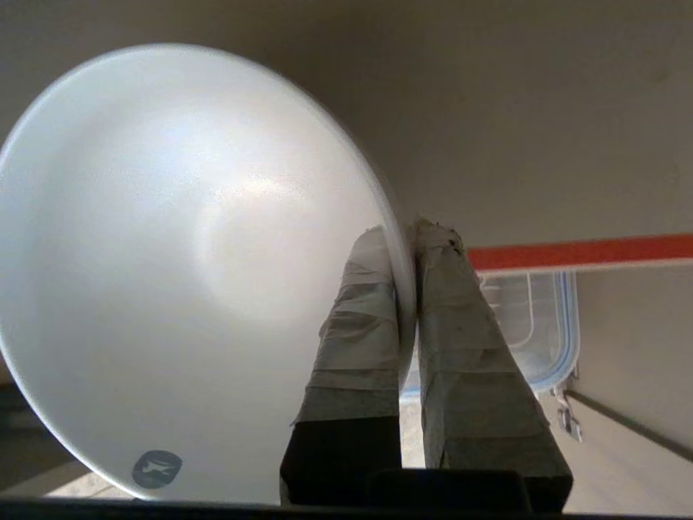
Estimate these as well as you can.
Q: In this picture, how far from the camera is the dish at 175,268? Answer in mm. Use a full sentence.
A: Measured from the camera, the dish at 175,268 is 162 millimeters away.
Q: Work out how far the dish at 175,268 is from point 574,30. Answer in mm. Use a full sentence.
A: The vector from the dish at 175,268 to point 574,30 has a length of 177 millimeters.
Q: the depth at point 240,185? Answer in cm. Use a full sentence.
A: Along the camera's viewing axis, point 240,185 is 15.6 centimeters out.
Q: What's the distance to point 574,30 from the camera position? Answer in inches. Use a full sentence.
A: In this image, the depth of point 574,30 is roughly 7.1 inches.
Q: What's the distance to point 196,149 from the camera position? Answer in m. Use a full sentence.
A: Point 196,149 is at a depth of 0.144 meters.
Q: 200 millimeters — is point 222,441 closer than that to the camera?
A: Yes
